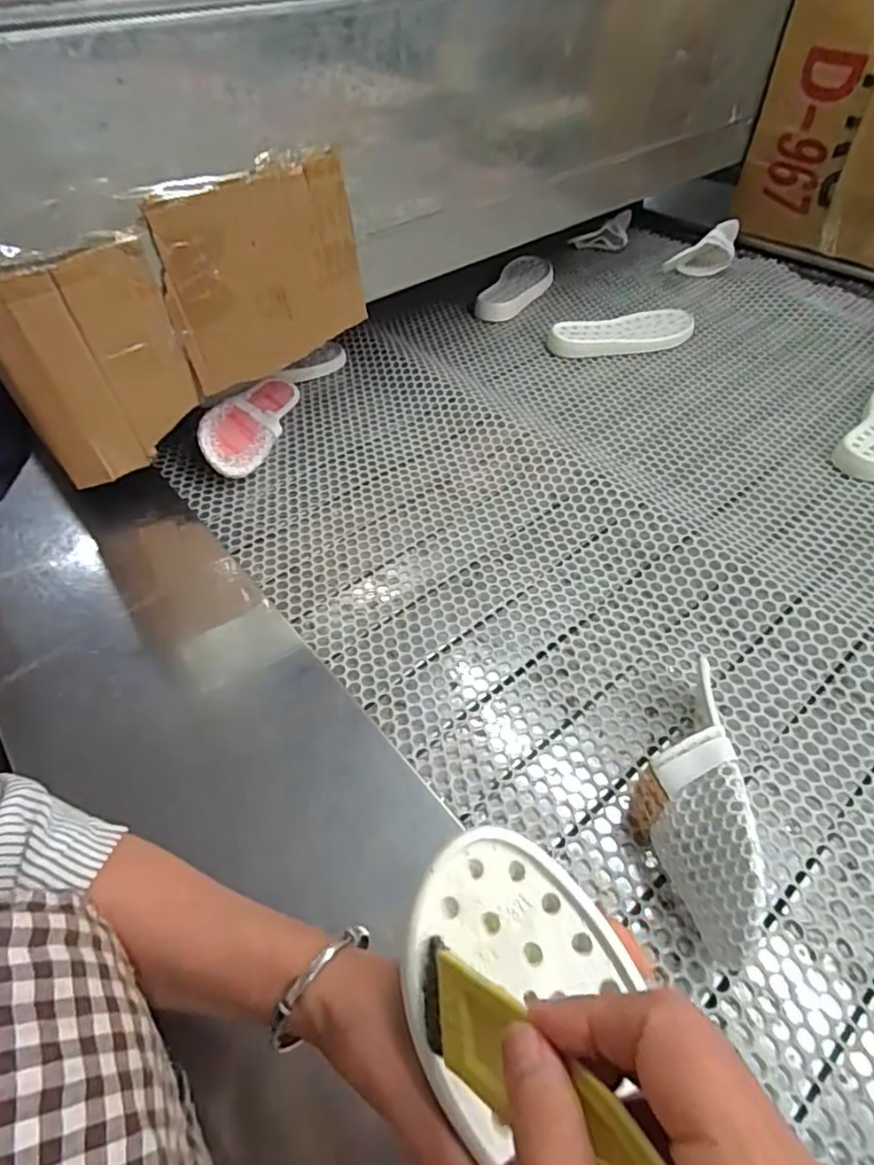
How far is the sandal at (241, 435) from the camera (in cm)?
80.9
